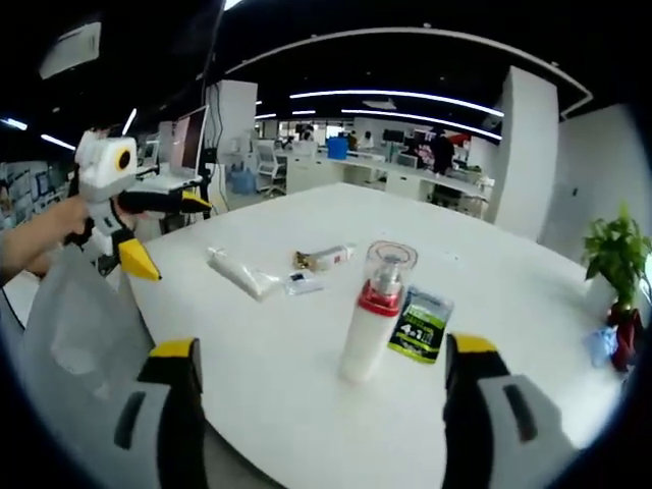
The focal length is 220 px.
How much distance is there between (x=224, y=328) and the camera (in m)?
0.266

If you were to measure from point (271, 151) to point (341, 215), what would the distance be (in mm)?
3029

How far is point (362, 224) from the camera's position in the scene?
654 mm

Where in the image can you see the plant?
(617, 255)

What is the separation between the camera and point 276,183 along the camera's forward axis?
3.552 m

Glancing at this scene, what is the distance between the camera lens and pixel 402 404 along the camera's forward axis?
0.178 meters

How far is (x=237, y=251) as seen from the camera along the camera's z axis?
0.465 meters

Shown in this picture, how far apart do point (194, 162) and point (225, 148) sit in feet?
13.477

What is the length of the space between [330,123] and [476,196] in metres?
4.355

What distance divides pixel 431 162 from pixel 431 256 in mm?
3853

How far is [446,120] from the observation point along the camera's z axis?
411.1 cm

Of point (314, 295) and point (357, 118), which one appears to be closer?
point (314, 295)

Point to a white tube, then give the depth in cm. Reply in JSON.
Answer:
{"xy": [239, 273], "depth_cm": 36.0}

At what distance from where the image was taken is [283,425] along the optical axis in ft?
0.511

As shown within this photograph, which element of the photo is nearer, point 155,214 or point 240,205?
point 155,214

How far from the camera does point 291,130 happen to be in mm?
5027

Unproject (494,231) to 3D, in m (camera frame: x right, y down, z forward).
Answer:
(0.765, -0.052, 0.734)

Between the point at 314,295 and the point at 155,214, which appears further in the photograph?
the point at 314,295

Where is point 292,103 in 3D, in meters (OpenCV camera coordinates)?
(-0.832, -3.761, 4.819)
